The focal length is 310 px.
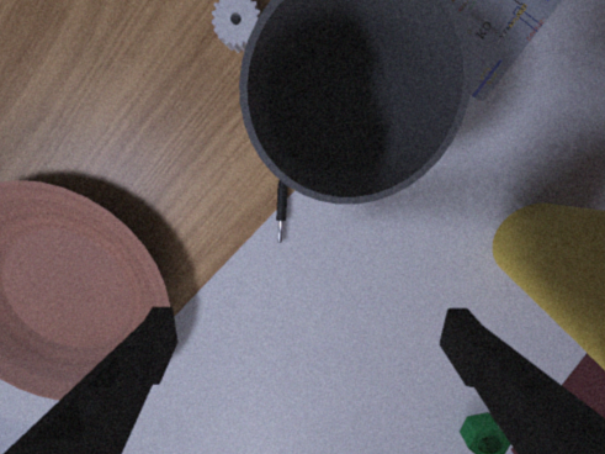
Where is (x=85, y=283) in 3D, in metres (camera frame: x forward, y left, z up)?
(0.249, 0.180, -0.046)

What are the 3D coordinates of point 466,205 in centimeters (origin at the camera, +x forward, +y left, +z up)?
(23.9, -11.9, 1.6)

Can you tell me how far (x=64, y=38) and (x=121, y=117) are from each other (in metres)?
0.059

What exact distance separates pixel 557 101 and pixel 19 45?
1.188 ft

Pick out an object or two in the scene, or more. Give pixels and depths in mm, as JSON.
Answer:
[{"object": "mug", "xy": [356, 77], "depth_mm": 208}, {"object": "gear", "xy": [233, 14], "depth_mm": 185}, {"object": "cup", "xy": [593, 281], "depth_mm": 156}, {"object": "card", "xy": [511, 1], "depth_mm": 201}, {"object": "plate", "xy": [38, 283], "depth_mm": 248}, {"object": "nut", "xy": [479, 429], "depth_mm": 282}]

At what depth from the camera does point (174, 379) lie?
28.3 cm

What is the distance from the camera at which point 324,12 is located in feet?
0.480

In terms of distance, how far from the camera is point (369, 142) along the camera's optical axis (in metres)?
0.220

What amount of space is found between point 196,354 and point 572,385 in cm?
57.1

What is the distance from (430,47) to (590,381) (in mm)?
591

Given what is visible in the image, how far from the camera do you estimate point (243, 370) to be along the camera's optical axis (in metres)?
0.281

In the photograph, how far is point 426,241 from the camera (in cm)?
24.7

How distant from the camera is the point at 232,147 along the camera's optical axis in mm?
223

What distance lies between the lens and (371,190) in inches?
5.35

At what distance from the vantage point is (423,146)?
5.51 inches
